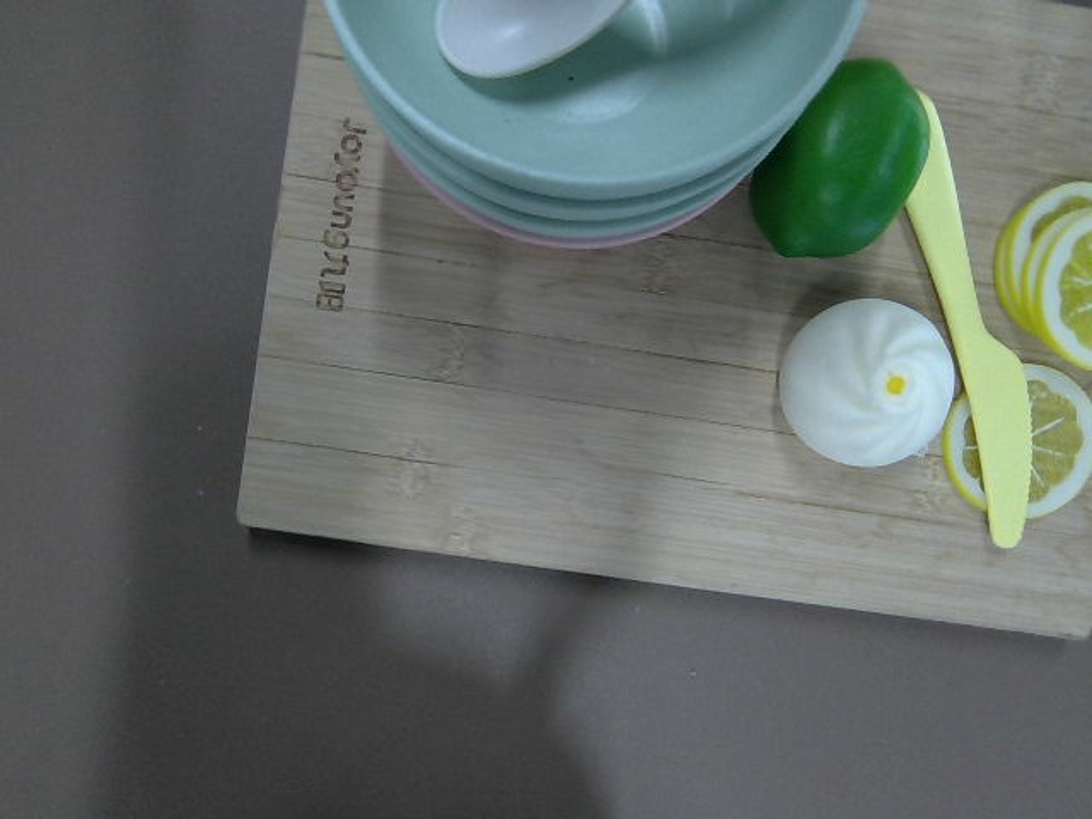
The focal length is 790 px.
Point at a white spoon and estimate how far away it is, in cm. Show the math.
Pixel: (490, 38)
Edge pixels: (437, 39), (589, 39)
Apparent size = 589 - 437 = 152 px
Real size ≈ 4.5 cm
Distance from the camera = focal length × real size / apparent size = 790 × 4.5 / 152 = 23.4 cm
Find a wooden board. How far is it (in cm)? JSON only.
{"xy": [514, 401], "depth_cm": 29.7}
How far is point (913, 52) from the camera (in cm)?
30.0
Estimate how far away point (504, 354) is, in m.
0.296
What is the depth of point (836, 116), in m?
0.251
